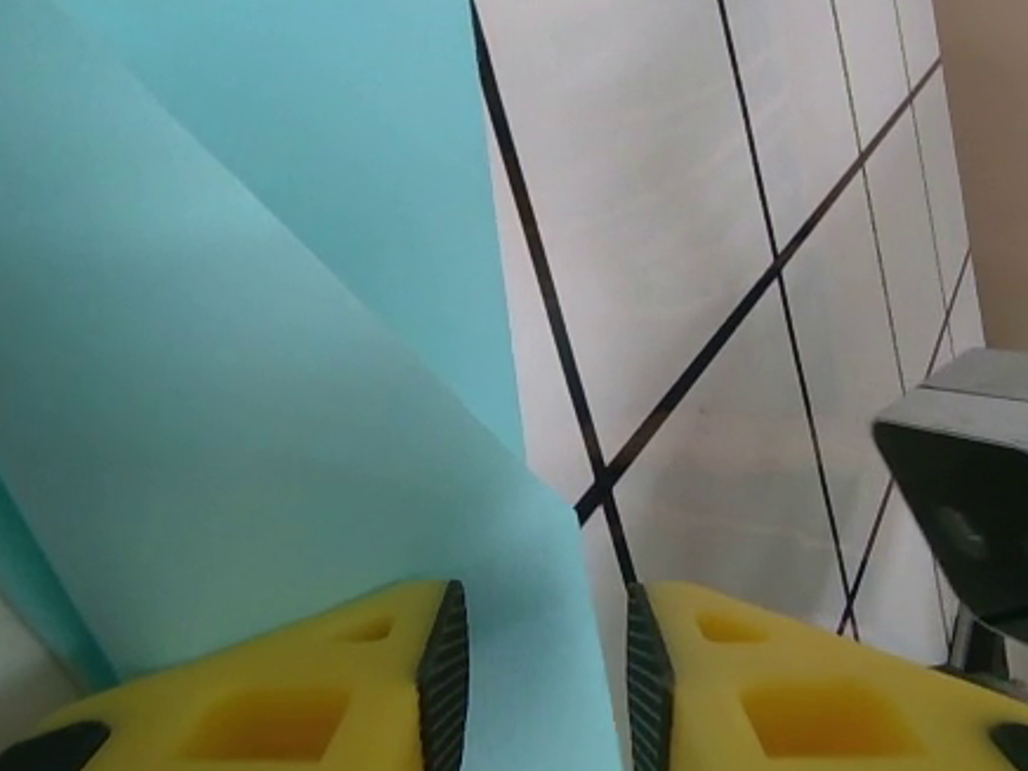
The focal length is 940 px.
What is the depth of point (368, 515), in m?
0.090
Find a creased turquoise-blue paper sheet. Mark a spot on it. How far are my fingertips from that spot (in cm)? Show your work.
Where the fingertips would meet: at (547, 623), depth ≈ 9.4 cm
Creased turquoise-blue paper sheet: at (203, 425), depth ≈ 7.9 cm
Forward = object depth - fingertip depth = 7.9 - 9.4 = -1.5 cm
Right of the fingertips ≈ -2.9 cm
Down from the fingertips ≈ -2.2 cm
Distance = √(forward² + right² + down²) = √((-1.5)² + (-2.9)² + (-2.2)²) = 3.9 cm
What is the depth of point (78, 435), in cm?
7.3
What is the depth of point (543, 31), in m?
0.147
